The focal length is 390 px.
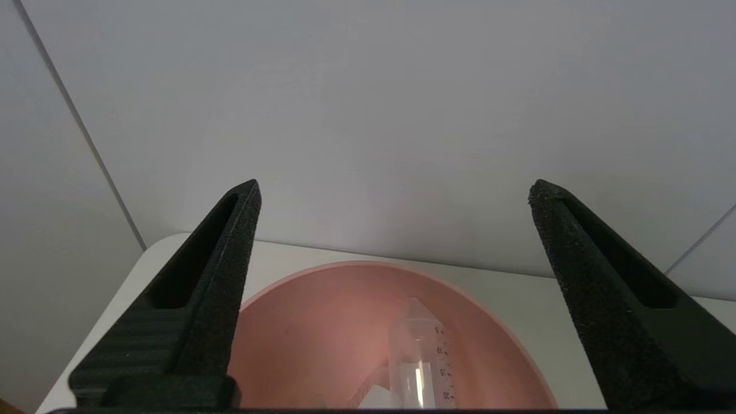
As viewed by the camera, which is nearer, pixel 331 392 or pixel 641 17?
pixel 641 17

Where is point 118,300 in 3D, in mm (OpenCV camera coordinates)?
(-169, 63, 257)

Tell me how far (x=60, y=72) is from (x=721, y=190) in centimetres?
38.3

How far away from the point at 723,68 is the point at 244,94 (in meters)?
0.234

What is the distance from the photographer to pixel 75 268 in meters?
0.337

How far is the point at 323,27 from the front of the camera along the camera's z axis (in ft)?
0.585

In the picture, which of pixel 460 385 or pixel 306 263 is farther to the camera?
pixel 306 263

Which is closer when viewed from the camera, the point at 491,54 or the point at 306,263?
the point at 491,54

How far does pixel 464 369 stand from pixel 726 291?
0.251 metres

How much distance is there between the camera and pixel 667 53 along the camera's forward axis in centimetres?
17.5

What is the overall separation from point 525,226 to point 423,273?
10.9 centimetres

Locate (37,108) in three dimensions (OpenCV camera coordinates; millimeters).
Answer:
(-190, -57, 216)

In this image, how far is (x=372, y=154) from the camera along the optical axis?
229 mm

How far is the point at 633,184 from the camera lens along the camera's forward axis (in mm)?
231

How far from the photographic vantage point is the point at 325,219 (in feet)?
0.903

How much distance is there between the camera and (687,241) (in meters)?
0.264

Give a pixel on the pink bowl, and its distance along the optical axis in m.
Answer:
(308, 325), 0.204 m

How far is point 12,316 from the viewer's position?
16.37 inches
